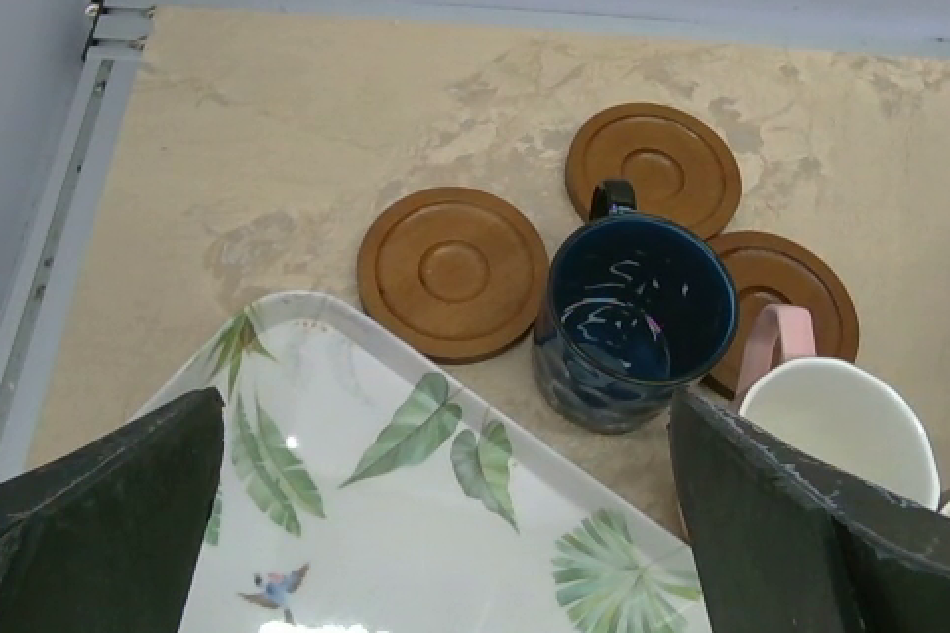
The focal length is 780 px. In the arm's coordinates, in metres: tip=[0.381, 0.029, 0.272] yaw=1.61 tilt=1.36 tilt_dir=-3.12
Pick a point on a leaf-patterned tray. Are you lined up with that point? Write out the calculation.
Leaf-patterned tray: pixel (415, 576)
Spot straight below the gripper: (432, 590)
Error right in the image ≈ -0.009 m
Error up in the image ≈ 0.006 m
Image right, in the arm's axes = (cos(yaw), sin(yaw)) = (cos(1.61), sin(1.61)) = (-0.039, 0.999)
Image up, in the arm's axes = (-sin(yaw), cos(yaw)) = (-0.999, -0.039)
Move = error right · image right + error up · image up = -0.009 · (-0.039, 0.999) + 0.006 · (-0.999, -0.039) = (-0.006, -0.009) m
Target = tip + move = (0.381, 0.029) + (-0.006, -0.009) = (0.375, 0.020) m
Length of the move = √((-0.006)² + (-0.009)²) = 0.011 m
Lined up (within 0.02 m)? 0.011 < 0.02, so yes
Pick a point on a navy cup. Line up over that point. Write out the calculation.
Navy cup: pixel (639, 312)
Spot straight below the gripper: (432, 590)
Error right in the image ≈ 0.106 m
Error up in the image ≈ 0.137 m
Image right, in the arm's axes = (cos(yaw), sin(yaw)) = (cos(1.61), sin(1.61)) = (-0.039, 0.999)
Image up, in the arm's axes = (-sin(yaw), cos(yaw)) = (-0.999, -0.039)
Move = error right · image right + error up · image up = 0.106 · (-0.039, 0.999) + 0.137 · (-0.999, -0.039) = (-0.141, 0.101) m
Target = tip + move = (0.381, 0.029) + (-0.141, 0.101) = (0.240, 0.130) m
Length of the move = √((-0.141)² + 0.101²) = 0.173 m
Lined up before moving (within 0.02 m)? 0.173 ≥ 0.02, so no
